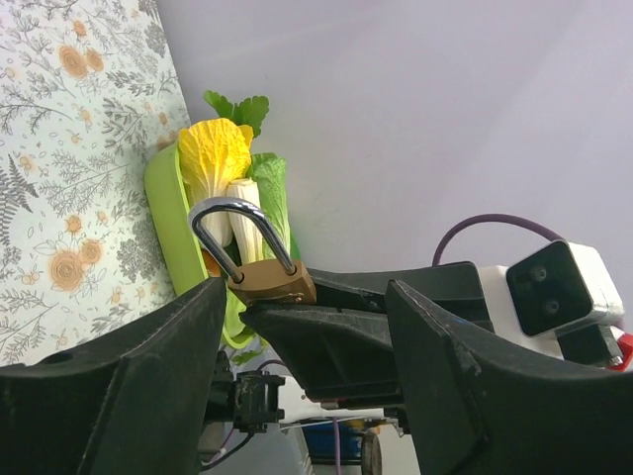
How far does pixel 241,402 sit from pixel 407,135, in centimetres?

approx 52.6 centimeters

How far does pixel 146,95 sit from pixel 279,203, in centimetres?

approx 27.2 centimeters

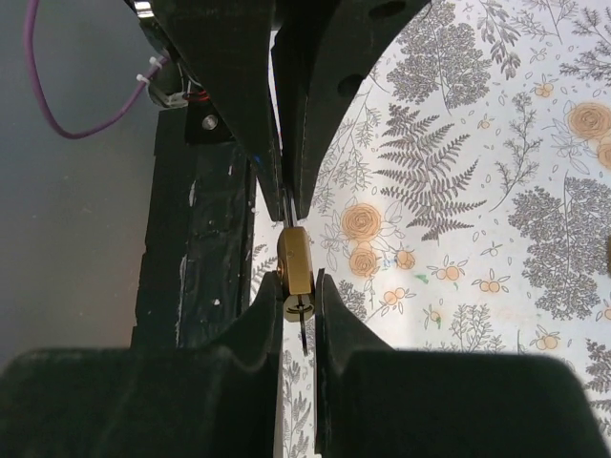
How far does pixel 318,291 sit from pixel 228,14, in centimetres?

approx 8.1 centimeters

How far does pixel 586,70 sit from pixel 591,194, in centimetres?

approx 13.2 centimeters

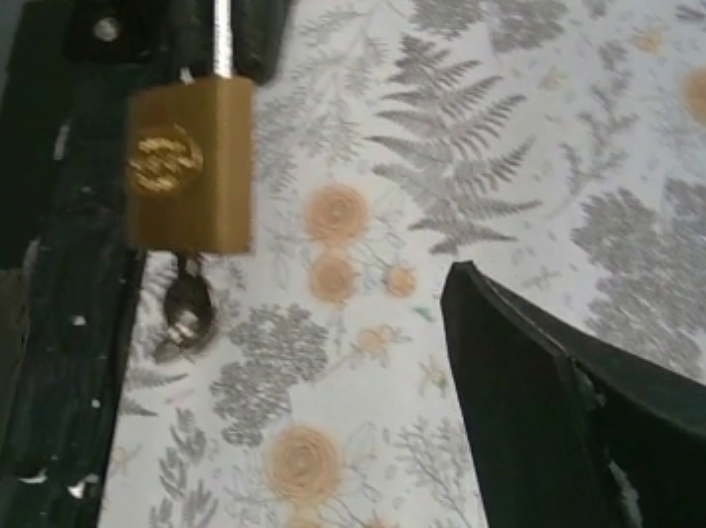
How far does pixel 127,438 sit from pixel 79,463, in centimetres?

approx 3.2 centimeters

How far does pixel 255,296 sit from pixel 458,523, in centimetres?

approx 16.3 centimeters

